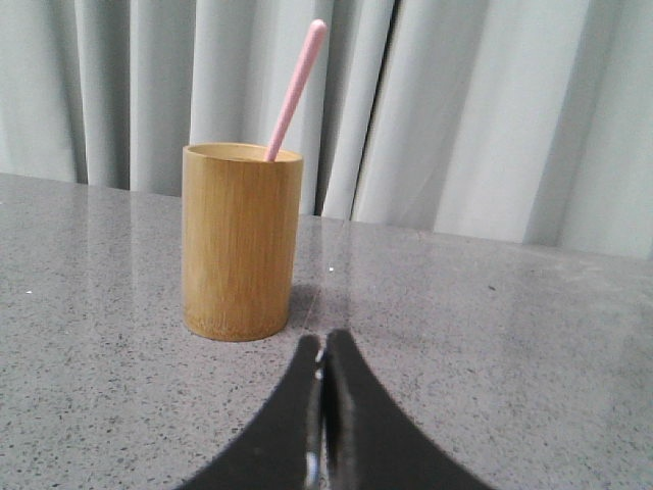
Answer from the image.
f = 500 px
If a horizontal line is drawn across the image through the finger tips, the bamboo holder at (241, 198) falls above it.
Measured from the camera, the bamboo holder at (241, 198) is 31.8cm away.
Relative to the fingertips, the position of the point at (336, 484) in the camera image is lower.
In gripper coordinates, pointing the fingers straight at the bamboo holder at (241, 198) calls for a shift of 5.6cm left and 2.0cm down.
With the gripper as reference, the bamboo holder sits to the left.
